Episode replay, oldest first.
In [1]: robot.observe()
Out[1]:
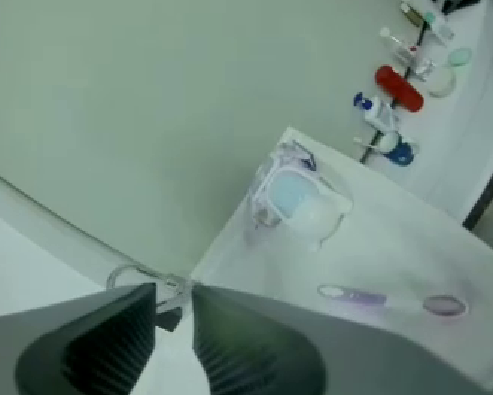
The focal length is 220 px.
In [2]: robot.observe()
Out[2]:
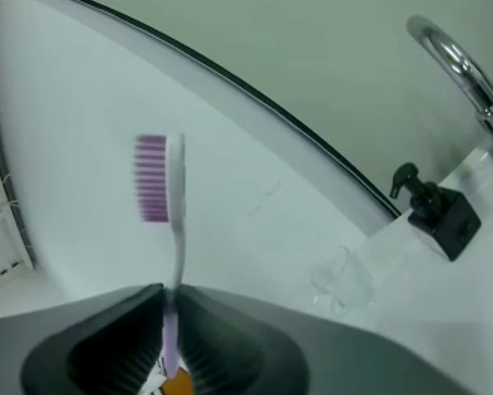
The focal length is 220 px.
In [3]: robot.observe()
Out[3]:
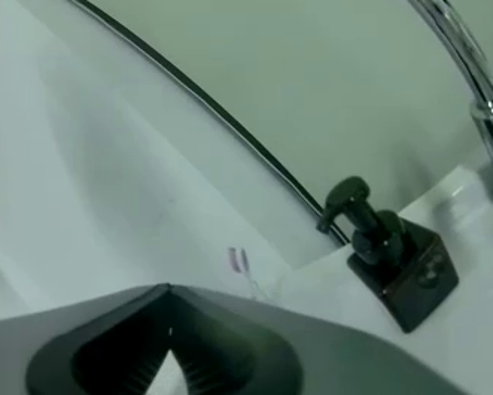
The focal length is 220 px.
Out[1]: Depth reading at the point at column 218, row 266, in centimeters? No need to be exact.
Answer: 61 centimeters
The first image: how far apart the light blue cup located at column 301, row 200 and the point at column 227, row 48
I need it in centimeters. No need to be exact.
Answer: 53 centimeters
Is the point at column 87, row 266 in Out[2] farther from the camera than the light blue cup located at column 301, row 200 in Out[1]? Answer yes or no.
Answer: yes
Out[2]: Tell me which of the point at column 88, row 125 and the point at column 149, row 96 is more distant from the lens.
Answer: the point at column 88, row 125
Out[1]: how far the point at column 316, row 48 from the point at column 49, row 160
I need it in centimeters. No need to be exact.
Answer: 104 centimeters
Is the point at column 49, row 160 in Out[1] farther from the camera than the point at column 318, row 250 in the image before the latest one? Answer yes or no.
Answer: yes
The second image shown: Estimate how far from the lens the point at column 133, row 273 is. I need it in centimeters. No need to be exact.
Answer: 92 centimeters
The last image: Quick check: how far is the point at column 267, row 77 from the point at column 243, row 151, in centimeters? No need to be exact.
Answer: 14 centimeters
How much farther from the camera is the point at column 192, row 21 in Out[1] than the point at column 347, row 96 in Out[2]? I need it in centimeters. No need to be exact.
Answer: 7 centimeters
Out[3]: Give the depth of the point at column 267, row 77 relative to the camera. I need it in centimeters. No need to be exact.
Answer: 38 centimeters
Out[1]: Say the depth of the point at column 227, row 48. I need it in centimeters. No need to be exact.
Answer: 60 centimeters
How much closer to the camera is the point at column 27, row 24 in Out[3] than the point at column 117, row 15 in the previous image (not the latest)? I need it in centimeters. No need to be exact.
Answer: 29 centimeters
